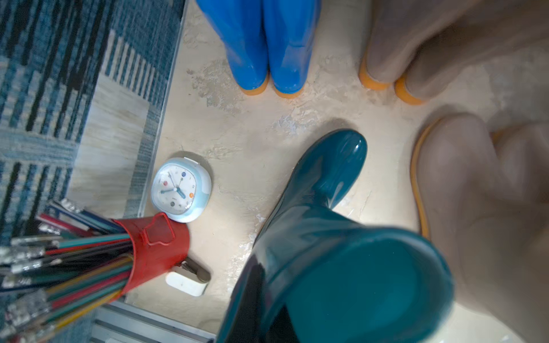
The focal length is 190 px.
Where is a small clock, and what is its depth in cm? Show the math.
Pixel: (181, 182)
Endpoints: (155, 176), (207, 202)
Span in pixels = √((207 - 155)² + (202 - 176)²) = 58 px
Physical span ≈ 10.1 cm
Distance = focal length · physical span / span in pixels = 190 · 10.1 / 58 = 33.1 cm
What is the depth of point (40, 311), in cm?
17.0
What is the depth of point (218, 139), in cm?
36.4
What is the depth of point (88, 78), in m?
0.284
